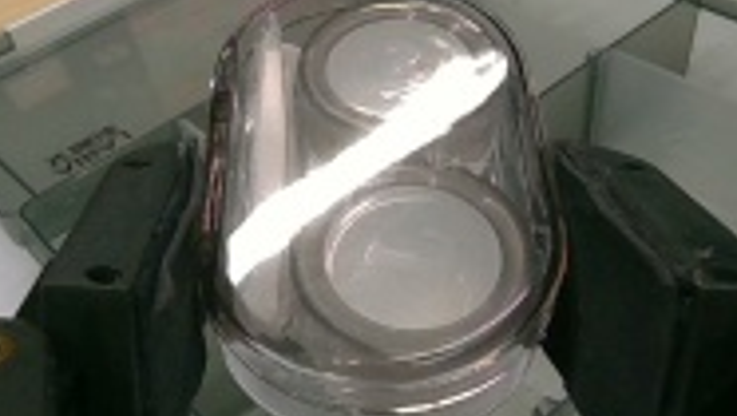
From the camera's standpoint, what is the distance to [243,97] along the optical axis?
0.10 meters

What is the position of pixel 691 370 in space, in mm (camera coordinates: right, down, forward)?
(28, 14, 77)

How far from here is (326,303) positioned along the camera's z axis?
3.24 inches

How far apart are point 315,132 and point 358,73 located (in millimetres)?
10

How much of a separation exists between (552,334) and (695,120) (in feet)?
0.46

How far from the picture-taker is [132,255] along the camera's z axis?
3.05 inches

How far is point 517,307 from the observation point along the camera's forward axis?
3.38 inches

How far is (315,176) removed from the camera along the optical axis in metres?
0.09

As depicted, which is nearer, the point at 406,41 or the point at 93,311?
the point at 93,311

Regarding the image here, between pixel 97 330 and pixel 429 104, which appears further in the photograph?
pixel 429 104

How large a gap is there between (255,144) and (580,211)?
3.6 cm

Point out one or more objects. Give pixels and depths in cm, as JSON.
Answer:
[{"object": "capsule", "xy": [382, 204], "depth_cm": 8.8}, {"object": "box", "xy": [707, 112], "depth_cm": 21.7}]

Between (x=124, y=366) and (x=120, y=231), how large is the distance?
1.5 cm

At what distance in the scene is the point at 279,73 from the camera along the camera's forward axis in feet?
0.32

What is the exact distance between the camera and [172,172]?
0.10m

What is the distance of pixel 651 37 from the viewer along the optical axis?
0.816ft

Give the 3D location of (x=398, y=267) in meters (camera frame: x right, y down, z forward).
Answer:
(0.003, 0.006, 0.085)

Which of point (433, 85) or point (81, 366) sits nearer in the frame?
point (81, 366)
